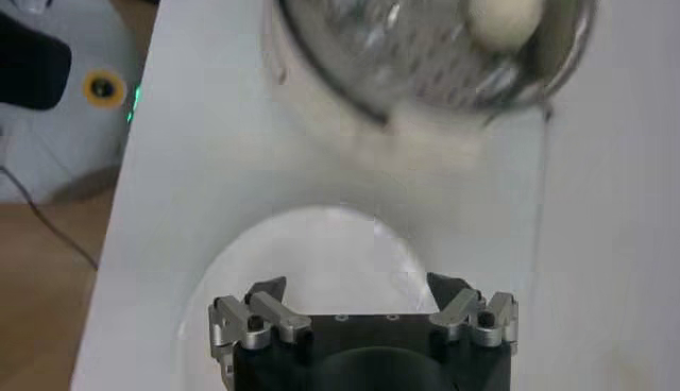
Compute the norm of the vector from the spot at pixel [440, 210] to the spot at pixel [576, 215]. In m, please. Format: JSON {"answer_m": 0.214}
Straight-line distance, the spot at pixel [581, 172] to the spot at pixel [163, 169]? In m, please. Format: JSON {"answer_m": 0.577}
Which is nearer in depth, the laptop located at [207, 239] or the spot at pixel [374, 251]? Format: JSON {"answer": null}
